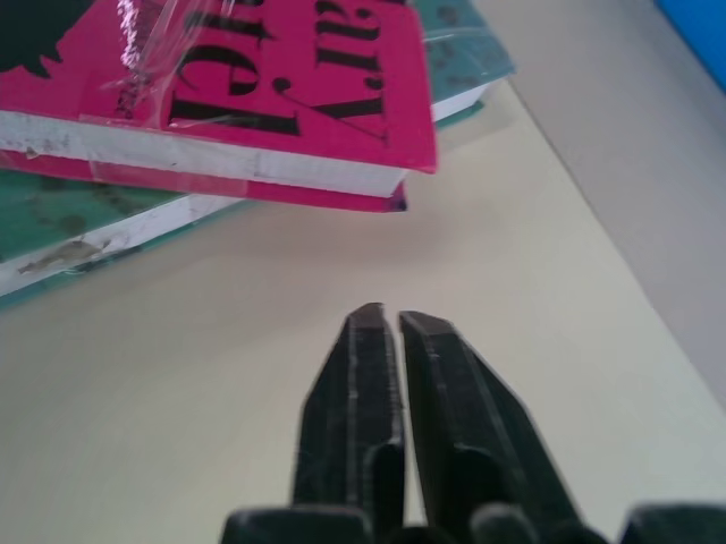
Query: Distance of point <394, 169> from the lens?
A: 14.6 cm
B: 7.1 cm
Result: A
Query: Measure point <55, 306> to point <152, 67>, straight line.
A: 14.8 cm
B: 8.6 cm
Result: B
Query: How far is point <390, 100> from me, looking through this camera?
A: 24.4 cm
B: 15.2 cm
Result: B
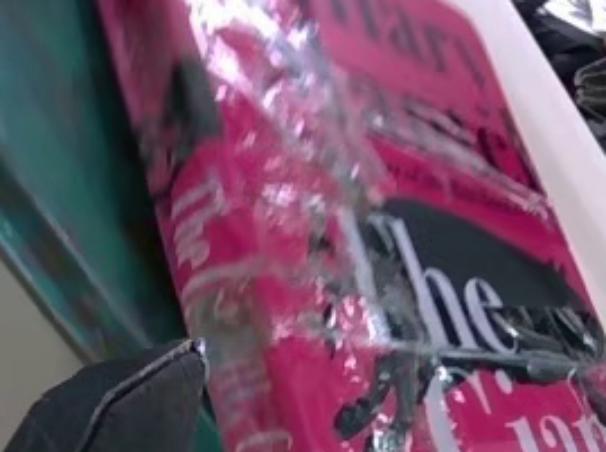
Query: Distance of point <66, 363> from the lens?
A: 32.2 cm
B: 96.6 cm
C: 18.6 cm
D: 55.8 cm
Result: C
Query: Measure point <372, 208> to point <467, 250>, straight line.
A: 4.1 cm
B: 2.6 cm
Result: A
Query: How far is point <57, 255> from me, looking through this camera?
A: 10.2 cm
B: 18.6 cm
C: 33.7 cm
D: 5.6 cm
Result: B
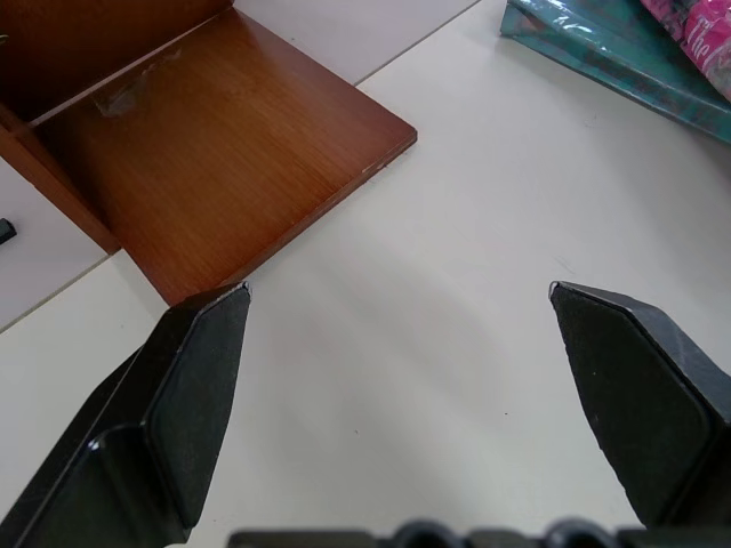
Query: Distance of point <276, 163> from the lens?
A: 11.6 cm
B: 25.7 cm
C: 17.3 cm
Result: B
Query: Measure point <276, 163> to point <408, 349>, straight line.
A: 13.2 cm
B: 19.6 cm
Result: A
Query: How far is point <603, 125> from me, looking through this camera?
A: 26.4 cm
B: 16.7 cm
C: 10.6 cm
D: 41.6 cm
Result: A
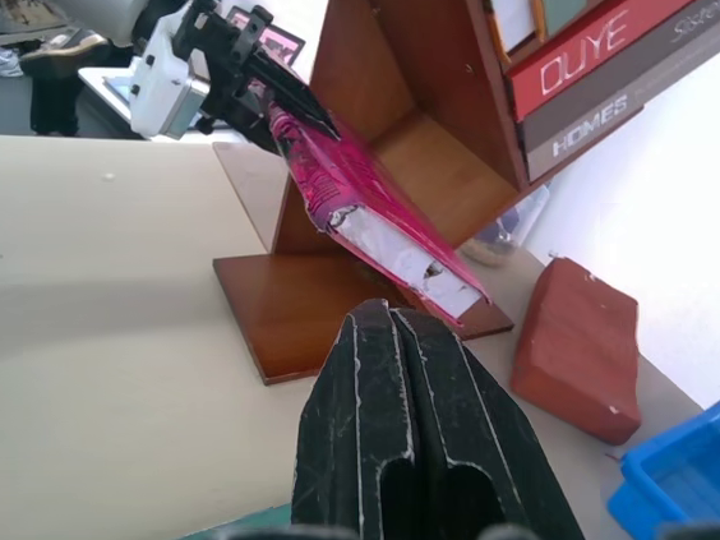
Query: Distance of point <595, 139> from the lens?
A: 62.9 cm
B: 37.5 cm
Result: B
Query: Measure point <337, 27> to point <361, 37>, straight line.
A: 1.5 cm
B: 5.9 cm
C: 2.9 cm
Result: C
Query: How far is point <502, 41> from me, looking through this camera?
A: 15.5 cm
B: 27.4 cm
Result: B
